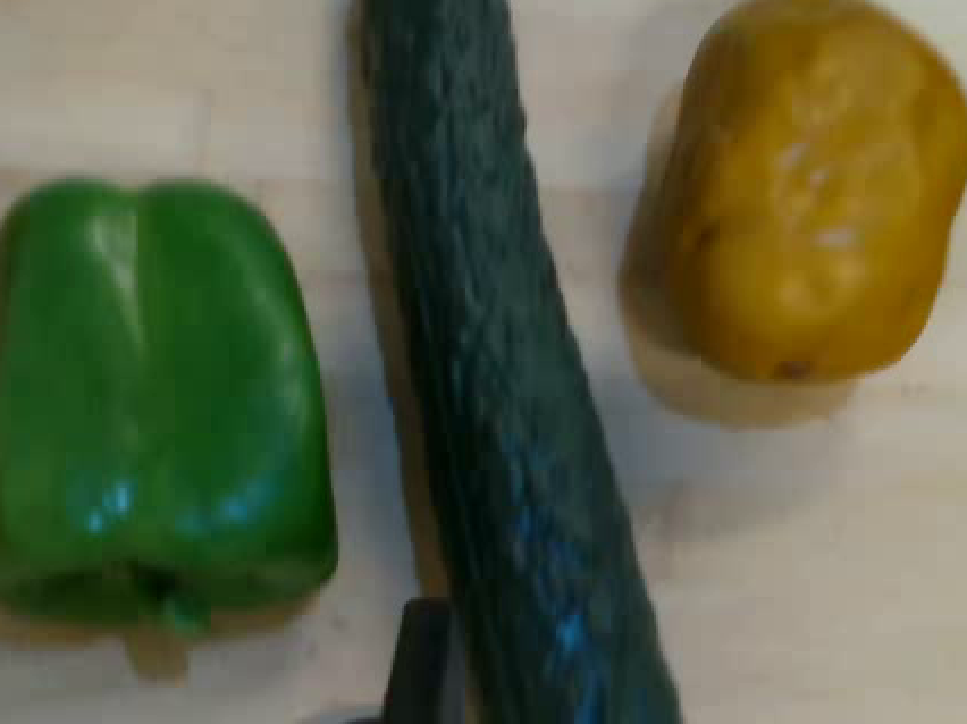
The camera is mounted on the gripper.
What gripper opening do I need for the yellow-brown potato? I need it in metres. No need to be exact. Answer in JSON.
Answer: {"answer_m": 0.06}
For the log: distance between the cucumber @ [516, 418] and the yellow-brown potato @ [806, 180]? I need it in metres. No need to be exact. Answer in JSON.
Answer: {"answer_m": 0.07}
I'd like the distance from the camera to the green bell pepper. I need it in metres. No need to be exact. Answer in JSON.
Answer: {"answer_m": 0.24}
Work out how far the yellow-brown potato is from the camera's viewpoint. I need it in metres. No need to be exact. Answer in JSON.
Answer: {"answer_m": 0.27}
